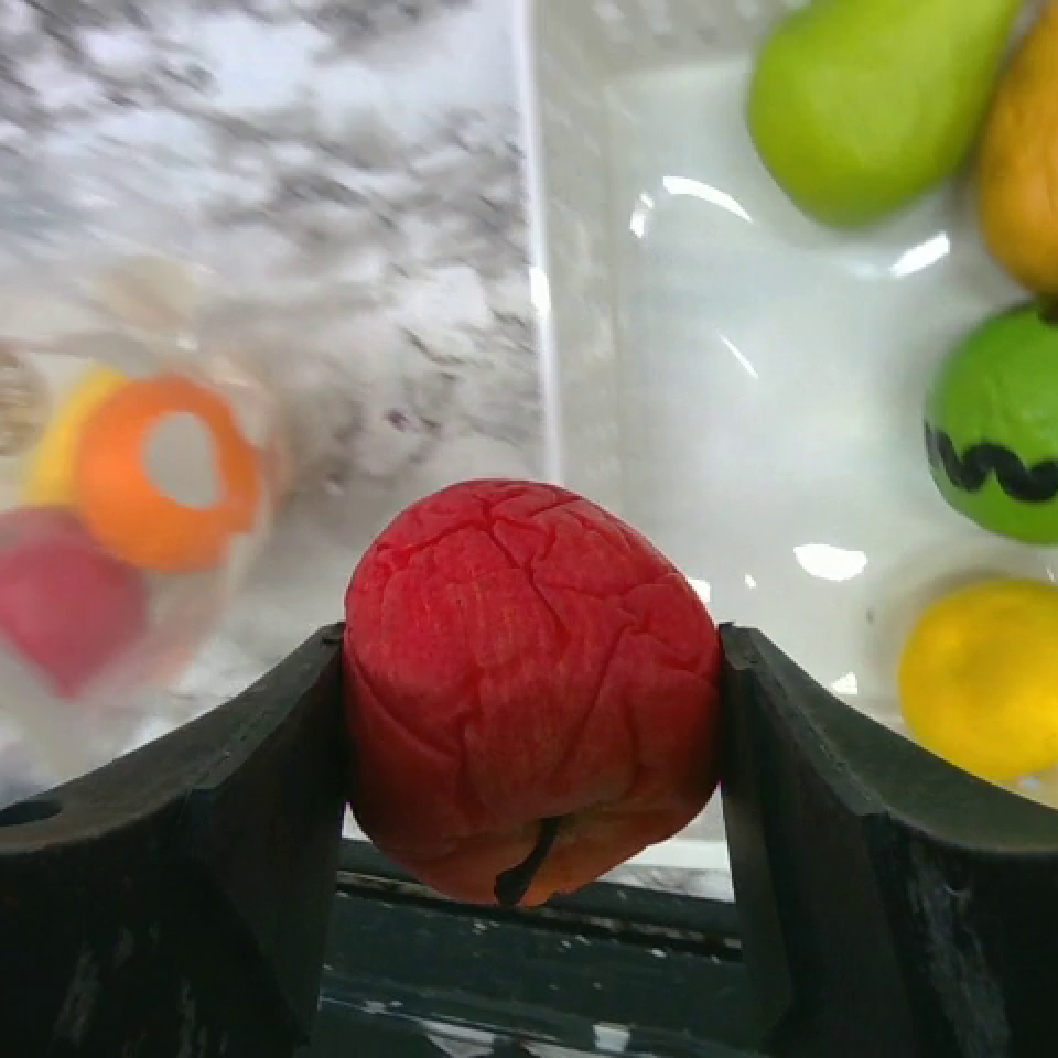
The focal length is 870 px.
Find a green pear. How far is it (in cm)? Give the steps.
Position in the image: (869, 89)
Endpoints: (748, 113), (984, 113)
Size in pixels = 984 − 748 = 236 px
Actual size ≈ 7.1 cm
Depth = focal length × actual size ÷ size in pixels = 870 × 7.1 ÷ 236 = 26.2 cm
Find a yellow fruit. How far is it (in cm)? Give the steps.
Position in the image: (1015, 671)
Endpoints: (989, 583), (1040, 770)
Size in pixels = √((1040 − 989)² + (770 − 583)²) = 194 px
Actual size ≈ 6.3 cm
Depth = focal length × actual size ÷ size in pixels = 870 × 6.3 ÷ 194 = 28.3 cm
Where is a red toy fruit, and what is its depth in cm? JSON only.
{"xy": [534, 655], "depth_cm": 11.7}
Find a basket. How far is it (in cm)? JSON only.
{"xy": [741, 353], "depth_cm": 33.8}
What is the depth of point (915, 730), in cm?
30.6
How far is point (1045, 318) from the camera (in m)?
0.255
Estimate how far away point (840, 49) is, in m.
0.253
